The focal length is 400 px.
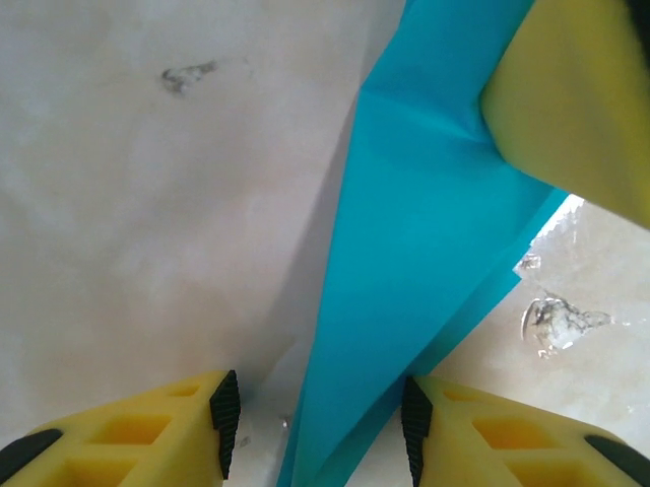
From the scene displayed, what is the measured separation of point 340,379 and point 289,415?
0.018m

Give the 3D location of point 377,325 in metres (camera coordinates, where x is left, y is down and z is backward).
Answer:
(-0.013, 0.017, -0.087)

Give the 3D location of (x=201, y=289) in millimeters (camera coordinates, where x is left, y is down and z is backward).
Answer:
(26, 10, -91)

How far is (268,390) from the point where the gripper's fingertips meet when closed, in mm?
13

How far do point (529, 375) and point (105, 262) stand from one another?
0.101m

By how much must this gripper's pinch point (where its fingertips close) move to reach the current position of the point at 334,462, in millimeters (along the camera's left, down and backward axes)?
(-3, 18, -3)

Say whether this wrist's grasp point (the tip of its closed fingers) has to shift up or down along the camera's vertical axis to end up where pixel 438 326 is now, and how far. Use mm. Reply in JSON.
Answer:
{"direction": "up", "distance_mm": 17}

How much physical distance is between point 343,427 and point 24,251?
8.3 centimetres

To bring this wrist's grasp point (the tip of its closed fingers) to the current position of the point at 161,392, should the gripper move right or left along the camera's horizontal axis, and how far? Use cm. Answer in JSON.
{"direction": "left", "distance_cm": 3.1}

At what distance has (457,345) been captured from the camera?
90mm

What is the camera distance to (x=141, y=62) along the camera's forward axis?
82 mm

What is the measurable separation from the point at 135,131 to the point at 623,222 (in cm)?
10.5

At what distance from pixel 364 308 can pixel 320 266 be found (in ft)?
0.043

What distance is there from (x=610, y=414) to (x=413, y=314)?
54 millimetres

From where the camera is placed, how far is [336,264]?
0.086 meters

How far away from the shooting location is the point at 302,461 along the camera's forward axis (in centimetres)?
9.2

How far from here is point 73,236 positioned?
9.0 centimetres

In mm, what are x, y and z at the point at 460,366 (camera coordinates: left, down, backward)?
(-33, 28, -91)

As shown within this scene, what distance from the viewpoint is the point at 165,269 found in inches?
3.55

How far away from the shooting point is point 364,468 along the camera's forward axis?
98 millimetres

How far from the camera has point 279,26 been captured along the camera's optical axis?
0.079m

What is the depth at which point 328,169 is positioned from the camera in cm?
8.4
